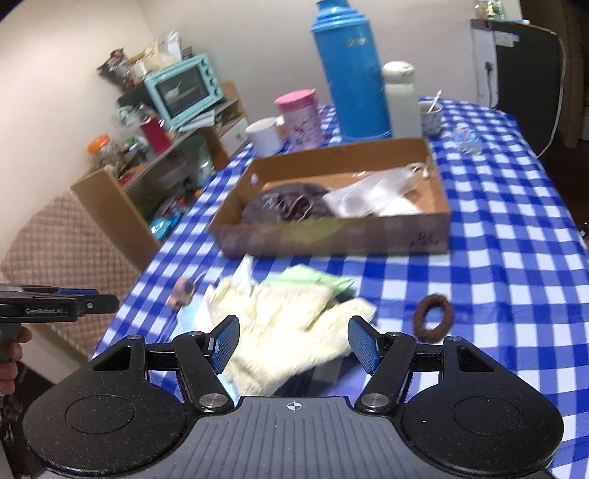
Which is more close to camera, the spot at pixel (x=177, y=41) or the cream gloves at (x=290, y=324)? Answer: the cream gloves at (x=290, y=324)
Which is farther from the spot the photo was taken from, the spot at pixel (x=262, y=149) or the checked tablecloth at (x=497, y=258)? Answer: the spot at pixel (x=262, y=149)
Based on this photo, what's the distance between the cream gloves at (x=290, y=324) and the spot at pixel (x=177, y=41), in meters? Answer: about 1.592 m
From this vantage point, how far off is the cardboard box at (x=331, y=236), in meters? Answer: about 0.348 m
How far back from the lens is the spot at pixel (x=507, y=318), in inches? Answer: about 9.1 in
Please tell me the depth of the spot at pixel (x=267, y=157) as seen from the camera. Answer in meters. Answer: about 0.520 m
